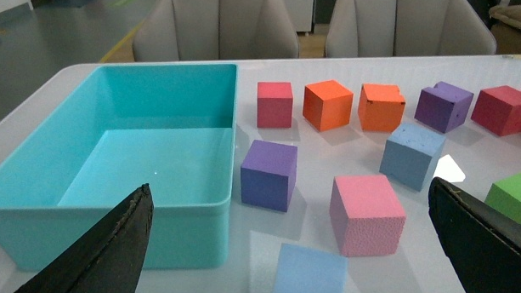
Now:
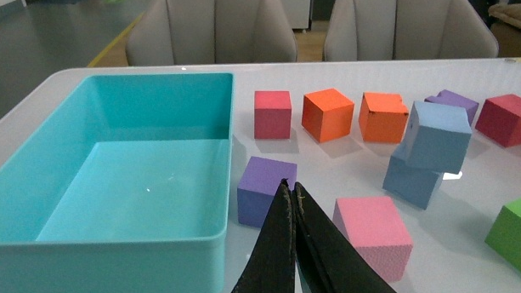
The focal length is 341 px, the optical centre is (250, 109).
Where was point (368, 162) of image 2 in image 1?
[366, 149]
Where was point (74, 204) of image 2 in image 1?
[85, 185]
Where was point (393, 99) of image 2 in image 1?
[390, 89]
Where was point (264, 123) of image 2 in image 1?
[267, 112]
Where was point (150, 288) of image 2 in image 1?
[159, 256]
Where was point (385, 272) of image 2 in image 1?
[380, 245]
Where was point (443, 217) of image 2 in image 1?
hidden
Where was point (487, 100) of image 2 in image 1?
[482, 91]
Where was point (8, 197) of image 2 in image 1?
[26, 173]
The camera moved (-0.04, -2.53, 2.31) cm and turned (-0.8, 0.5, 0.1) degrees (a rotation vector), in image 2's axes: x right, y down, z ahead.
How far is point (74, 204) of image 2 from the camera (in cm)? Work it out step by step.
Same point in image 1: (85, 185)
Lens distortion: small
Without the rotation = (85, 185) rotated by (0.8, -0.5, -0.1) degrees = (82, 181)
Parallax in y = 181 - 204 = -23 px
Pixels from centre = 181 - 109 = 72 px
Depth = (focal length * move down - pixels from centre * move ahead) / parallax = (341 * (-2.53) - 72 * 2.31) / (-23) = (-862.73 - 166.32) / (-23) = -1029.05 / (-23) = 44.7 cm
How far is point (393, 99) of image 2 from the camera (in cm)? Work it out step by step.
Same point in image 1: (390, 89)
Lens distortion: small
Without the rotation = (390, 89) rotated by (0.8, -0.5, -0.1) degrees = (387, 84)
Parallax in y = 84 - 99 = -15 px
Pixels from centre = 84 - 109 = -25 px
Depth = (focal length * move down - pixels from centre * move ahead) / parallax = (341 * (-2.53) - (-25) * 2.31) / (-15) = (-862.73 - (-57.75)) / (-15) = -804.98 / (-15) = 53.7 cm
